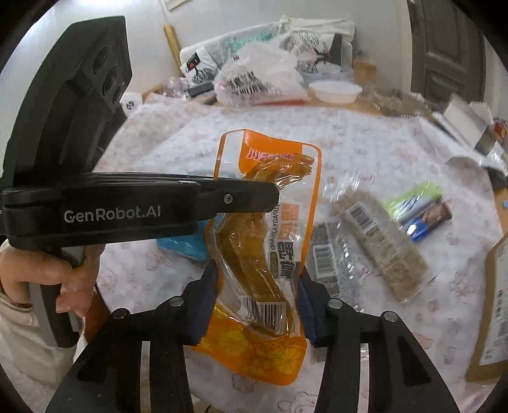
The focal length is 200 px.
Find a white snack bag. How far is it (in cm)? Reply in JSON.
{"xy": [263, 75], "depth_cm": 34.9}
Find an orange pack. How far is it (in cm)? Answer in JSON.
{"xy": [254, 334], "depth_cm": 10.8}
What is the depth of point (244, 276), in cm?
11.4
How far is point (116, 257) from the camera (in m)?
0.215
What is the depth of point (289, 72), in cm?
37.9
